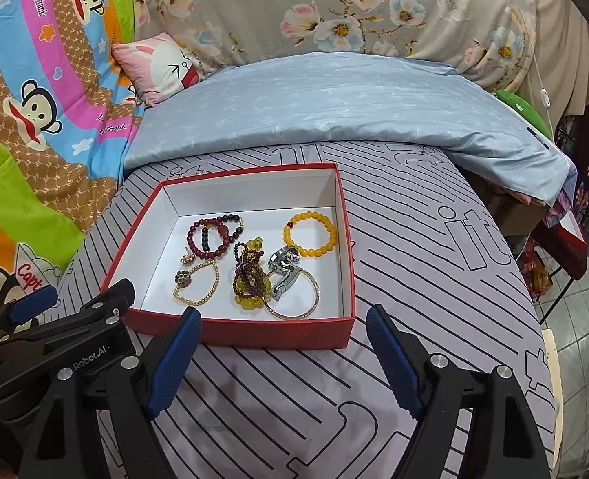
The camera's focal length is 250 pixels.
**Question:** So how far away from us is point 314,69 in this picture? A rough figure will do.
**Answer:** 32 in

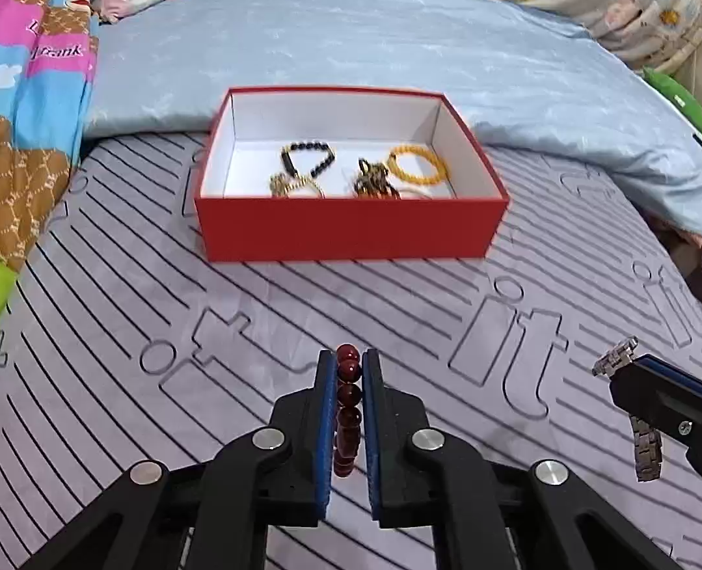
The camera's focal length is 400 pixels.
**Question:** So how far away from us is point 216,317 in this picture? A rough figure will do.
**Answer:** 11 in

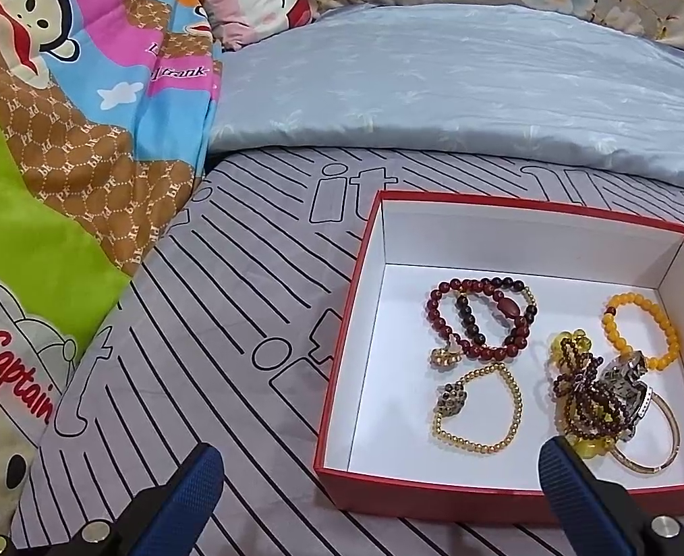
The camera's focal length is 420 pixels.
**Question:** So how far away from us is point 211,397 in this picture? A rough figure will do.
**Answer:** 10 in

